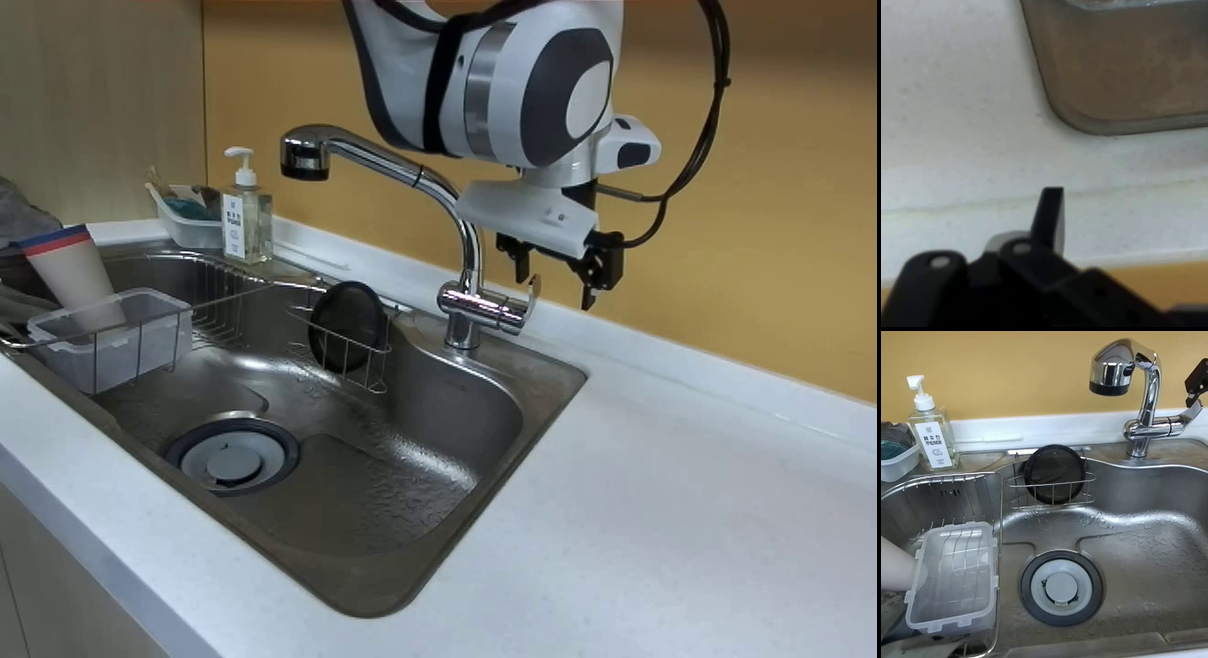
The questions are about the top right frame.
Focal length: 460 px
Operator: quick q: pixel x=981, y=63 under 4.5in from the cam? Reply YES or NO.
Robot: NO.
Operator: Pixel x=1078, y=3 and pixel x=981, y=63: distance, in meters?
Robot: The direct distance between pixel x=1078, y=3 and pixel x=981, y=63 works out to 0.059m.
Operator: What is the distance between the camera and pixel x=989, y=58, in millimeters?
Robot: Pixel x=989, y=58 lies at roughly 243mm from the camera.
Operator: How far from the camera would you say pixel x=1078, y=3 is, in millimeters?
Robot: The range from the camera to pixel x=1078, y=3 is 231mm.
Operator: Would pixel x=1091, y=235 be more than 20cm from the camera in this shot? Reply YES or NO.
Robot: YES.
